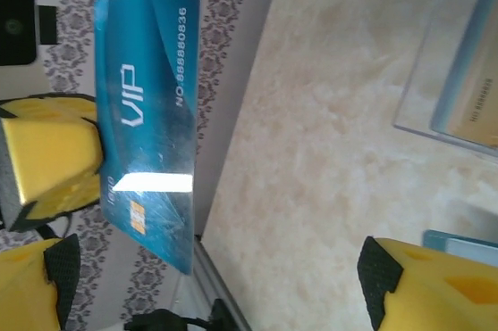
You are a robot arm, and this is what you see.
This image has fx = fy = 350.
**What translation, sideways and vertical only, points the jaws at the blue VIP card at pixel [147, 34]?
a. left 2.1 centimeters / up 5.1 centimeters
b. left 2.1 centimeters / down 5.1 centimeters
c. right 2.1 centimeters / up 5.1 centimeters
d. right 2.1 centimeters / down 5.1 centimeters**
a.

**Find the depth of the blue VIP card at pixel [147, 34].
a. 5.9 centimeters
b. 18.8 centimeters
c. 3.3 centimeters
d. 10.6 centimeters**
d.

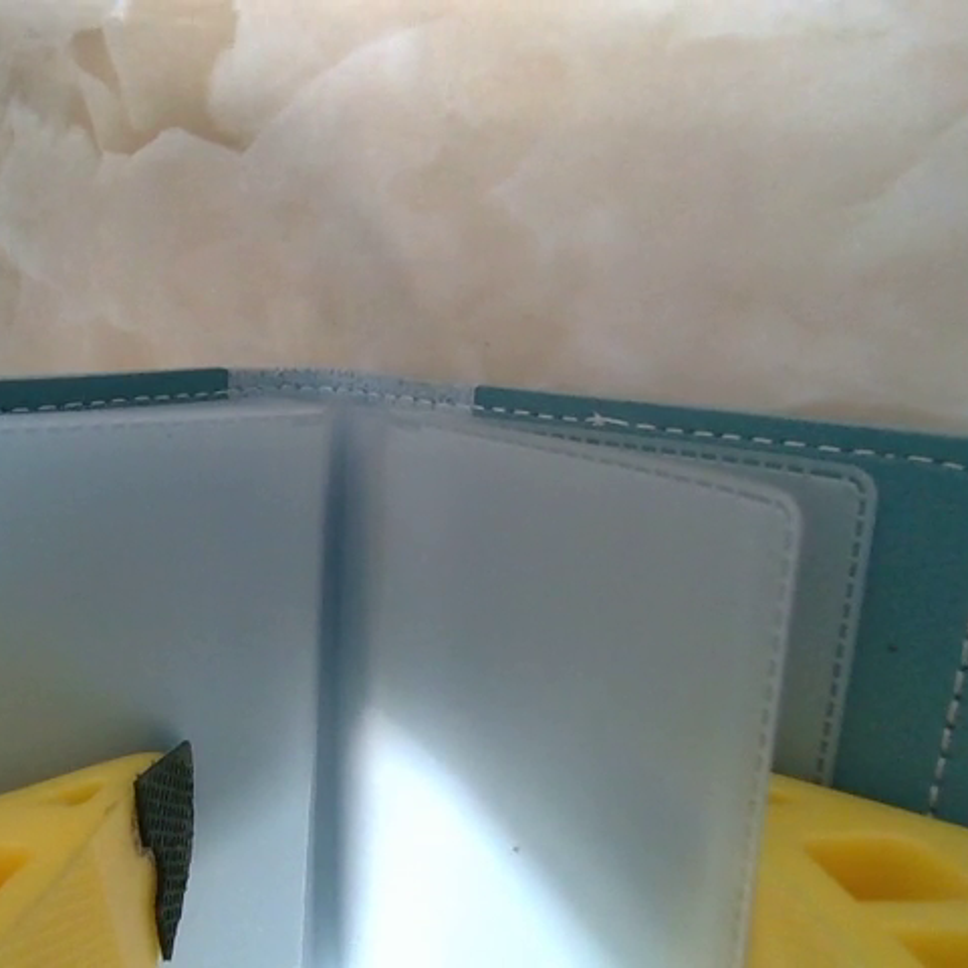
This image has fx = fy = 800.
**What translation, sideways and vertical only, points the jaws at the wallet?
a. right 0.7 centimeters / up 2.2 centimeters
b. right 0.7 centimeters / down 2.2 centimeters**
a.

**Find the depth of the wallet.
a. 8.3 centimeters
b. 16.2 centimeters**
a.

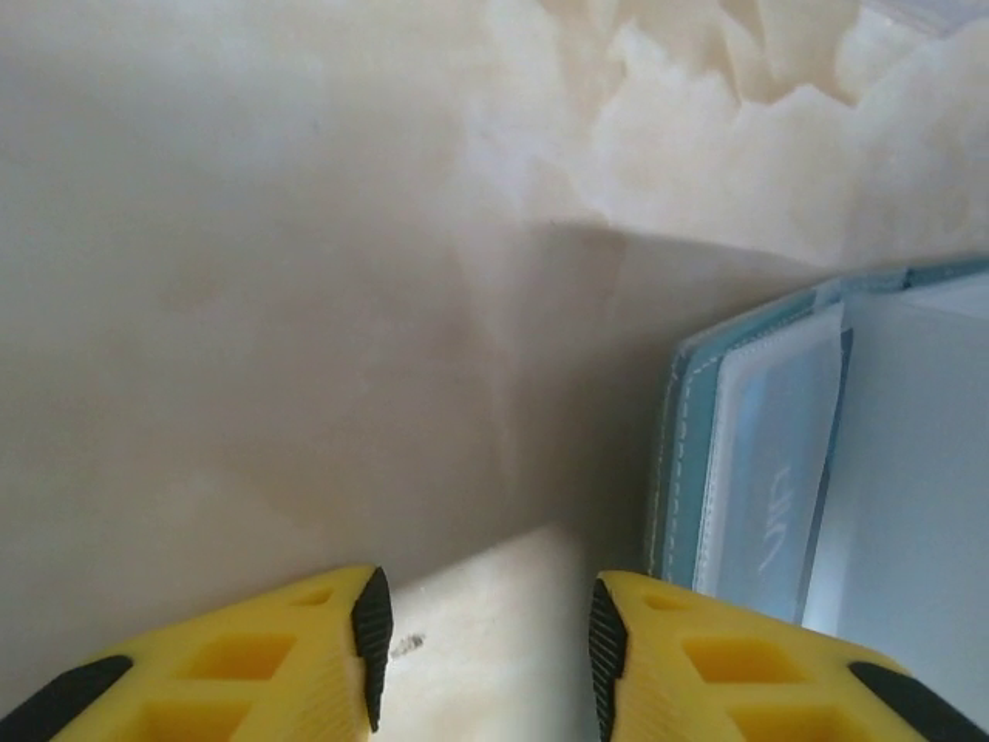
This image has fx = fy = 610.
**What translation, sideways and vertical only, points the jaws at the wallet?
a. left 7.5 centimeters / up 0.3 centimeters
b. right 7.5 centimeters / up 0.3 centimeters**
b.

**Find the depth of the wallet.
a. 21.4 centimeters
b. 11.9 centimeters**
b.

